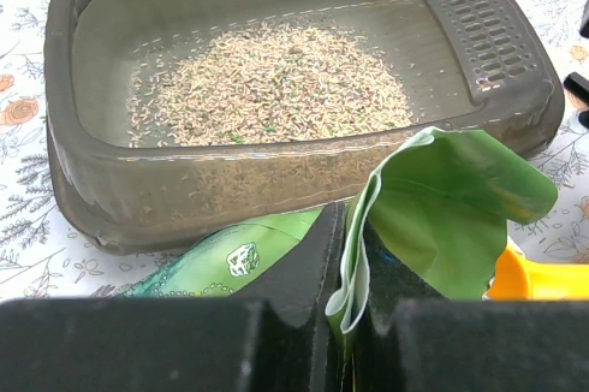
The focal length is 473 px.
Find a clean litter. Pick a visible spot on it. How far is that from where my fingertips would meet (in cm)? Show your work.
Where the fingertips would meet: pixel (346, 217), depth ≈ 14.9 cm
Clean litter: pixel (270, 84), depth ≈ 39.6 cm
Forward = object depth - fingertip depth = 39.6 - 14.9 = 24.7 cm
Right of the fingertips ≈ -6.6 cm
Down from the fingertips ≈ -8.2 cm
Total distance = √(forward² + right² + down²) = √(24.7² + (-6.6)² + (-8.2)²) = 26.8 cm
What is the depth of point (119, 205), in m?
0.258
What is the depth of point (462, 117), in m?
0.296
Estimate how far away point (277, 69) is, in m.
0.406
